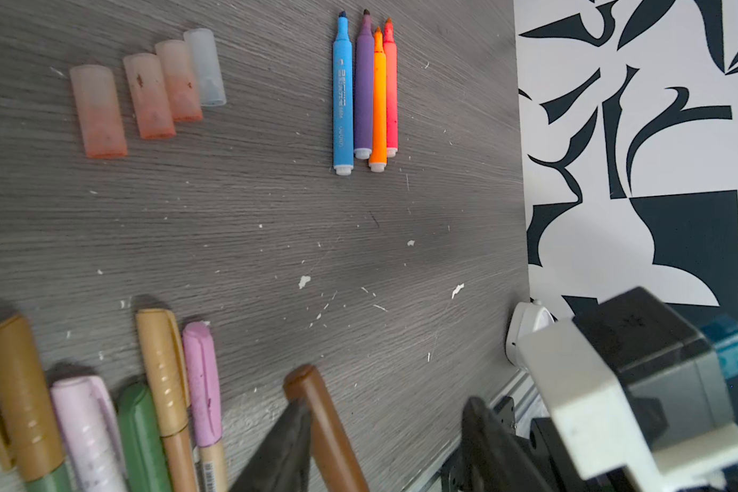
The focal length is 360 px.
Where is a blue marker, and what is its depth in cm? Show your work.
Location: (344, 47)
Endpoints: (343, 11), (343, 175)
Span in pixels = 175 - 11 = 164 px
Physical span ~ 12.4 cm
Distance from the camera = focal length * physical span / span in pixels = 360 * 12.4 / 164 = 27.2 cm
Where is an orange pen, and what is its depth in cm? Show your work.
Location: (379, 136)
Endpoints: (377, 172), (382, 48)
Span in pixels = sqrt((382 - 377)**2 + (172 - 48)**2) = 124 px
Physical span ~ 10.4 cm
Distance from the camera = focal length * physical span / span in pixels = 360 * 10.4 / 124 = 30.2 cm
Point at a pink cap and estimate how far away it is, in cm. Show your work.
Location: (198, 342)
Endpoints: (195, 322), (212, 444)
Span in pixels = sqrt((212 - 195)**2 + (444 - 322)**2) = 123 px
Physical span ~ 6.0 cm
Distance from the camera = focal length * physical span / span in pixels = 360 * 6.0 / 123 = 17.6 cm
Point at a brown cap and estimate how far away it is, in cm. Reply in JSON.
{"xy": [10, 384], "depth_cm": 13.1}
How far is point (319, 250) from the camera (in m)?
0.265
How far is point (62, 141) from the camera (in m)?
0.154
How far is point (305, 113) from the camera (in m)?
0.262
